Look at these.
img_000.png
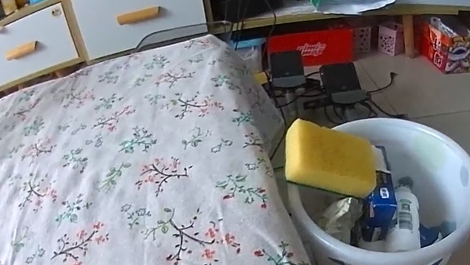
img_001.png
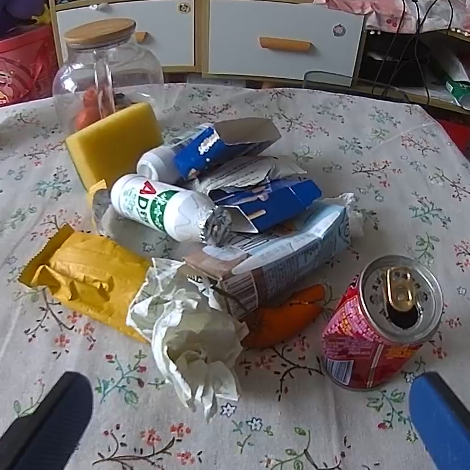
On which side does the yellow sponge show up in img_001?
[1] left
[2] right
[1] left
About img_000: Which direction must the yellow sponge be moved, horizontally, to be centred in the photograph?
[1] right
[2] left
[2] left
